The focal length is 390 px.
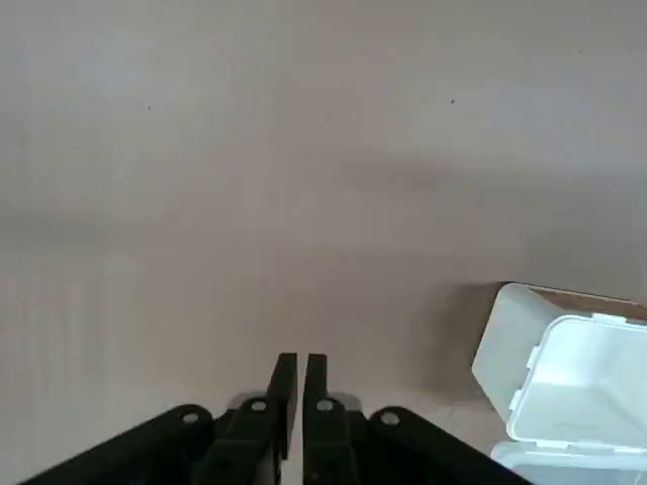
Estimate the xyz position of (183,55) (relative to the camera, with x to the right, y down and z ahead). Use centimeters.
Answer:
(-13.2, -18.0, 36.3)

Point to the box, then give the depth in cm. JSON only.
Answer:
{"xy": [561, 377], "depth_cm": 51.7}

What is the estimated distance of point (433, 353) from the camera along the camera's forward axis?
0.492 meters

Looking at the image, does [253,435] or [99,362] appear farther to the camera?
[99,362]

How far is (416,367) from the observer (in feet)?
1.626

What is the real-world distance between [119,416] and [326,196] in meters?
0.367

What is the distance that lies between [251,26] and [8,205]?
0.975 ft

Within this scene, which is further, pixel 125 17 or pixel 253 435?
pixel 125 17

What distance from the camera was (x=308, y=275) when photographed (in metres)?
0.443

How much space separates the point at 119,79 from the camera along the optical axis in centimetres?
36.4

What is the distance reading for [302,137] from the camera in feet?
1.302

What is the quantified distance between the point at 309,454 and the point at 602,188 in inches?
19.69

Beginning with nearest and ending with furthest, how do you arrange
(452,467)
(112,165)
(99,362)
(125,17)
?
(452,467) → (125,17) → (112,165) → (99,362)

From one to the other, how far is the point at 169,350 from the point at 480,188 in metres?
0.399

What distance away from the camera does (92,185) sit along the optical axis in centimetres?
39.0

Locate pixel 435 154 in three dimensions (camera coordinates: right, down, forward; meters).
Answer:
(0.117, -0.100, 0.416)

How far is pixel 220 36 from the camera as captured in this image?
14.23 inches

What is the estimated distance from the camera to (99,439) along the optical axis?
1.578 feet
